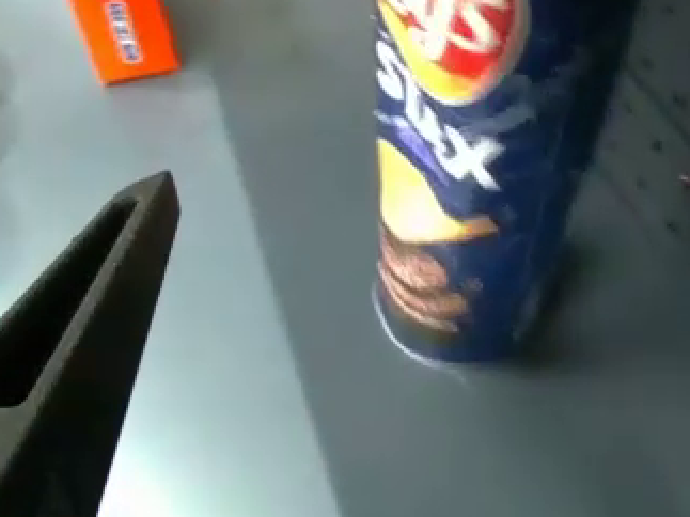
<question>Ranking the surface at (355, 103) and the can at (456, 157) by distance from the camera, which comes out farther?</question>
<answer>The surface at (355, 103).</answer>
